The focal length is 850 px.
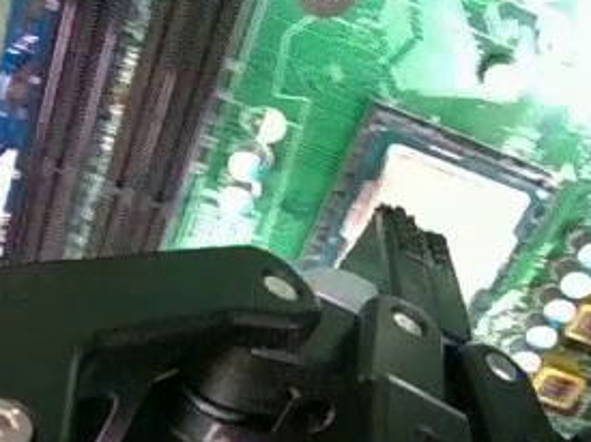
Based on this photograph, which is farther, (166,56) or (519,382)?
(166,56)

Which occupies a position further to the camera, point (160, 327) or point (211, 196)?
point (211, 196)

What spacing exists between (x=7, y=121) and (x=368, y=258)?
6.8cm

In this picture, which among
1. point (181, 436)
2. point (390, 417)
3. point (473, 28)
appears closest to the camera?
point (390, 417)

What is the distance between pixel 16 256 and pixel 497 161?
103mm

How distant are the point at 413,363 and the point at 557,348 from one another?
99mm

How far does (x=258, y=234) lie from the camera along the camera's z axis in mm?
188

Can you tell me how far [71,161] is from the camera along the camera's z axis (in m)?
0.176

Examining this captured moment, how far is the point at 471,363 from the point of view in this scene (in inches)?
4.76

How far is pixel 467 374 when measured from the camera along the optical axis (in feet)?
0.387

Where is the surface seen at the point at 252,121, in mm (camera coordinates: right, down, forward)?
(-8, -20, 177)

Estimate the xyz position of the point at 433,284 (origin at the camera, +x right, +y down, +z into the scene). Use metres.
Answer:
(0.024, 0.011, 0.144)

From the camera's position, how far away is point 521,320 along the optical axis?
0.634 feet

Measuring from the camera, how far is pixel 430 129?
0.173 metres

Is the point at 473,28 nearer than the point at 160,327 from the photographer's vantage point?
No

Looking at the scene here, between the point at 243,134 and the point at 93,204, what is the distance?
0.035m

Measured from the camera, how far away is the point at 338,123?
17.6 centimetres

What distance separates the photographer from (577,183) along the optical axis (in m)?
0.179

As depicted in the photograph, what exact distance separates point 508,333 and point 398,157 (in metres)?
0.053

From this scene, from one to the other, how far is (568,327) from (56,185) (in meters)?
0.114

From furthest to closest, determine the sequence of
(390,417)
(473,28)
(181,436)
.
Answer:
(473,28) > (181,436) > (390,417)

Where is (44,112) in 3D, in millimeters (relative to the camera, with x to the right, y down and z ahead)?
(-49, -21, 171)

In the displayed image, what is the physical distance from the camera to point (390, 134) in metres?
0.173
